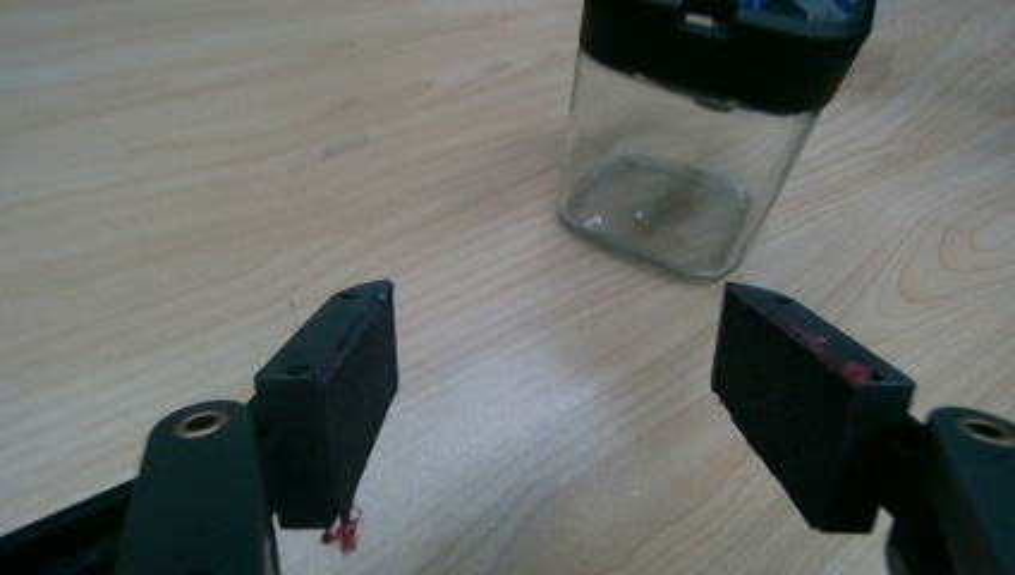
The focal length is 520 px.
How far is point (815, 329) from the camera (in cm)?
7.9
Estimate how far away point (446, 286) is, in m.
0.18
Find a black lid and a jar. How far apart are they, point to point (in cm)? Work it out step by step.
Black lid: at (760, 53), depth: about 13.4 cm
Jar: at (709, 77), depth: about 14.2 cm
Difference in the image plane: about 1.1 cm
Depth difference = 14.2 - 13.4 = 0.8 cm
Straight-line distance = sqrt(difference in the image plane^2 + depth difference^2) = sqrt(1.1^2 + 0.8^2) = 1.4 cm
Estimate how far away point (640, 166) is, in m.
0.17
